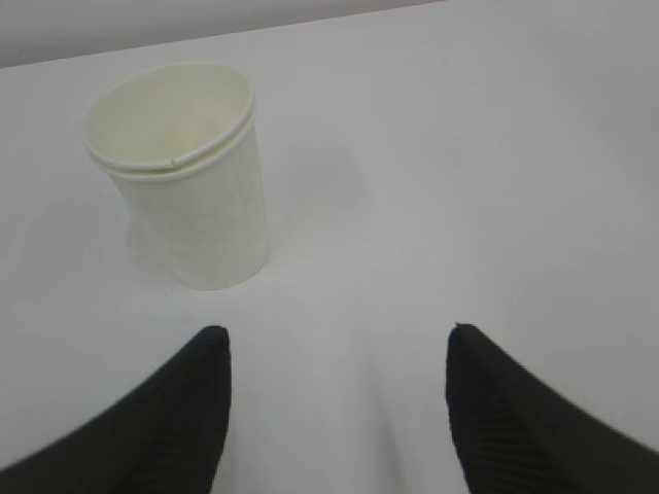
1. will need to grip the cup, how wide is it
(Unit: centimetres) No need to be exact. Digits only.
6
2. From this vantage point, how far off is the cup? (Unit: centimetres) No need to be exact. Digits only.
25
3. How long is it, the cup? (Unit: centimetres) No need to be exact. Digits only.
10
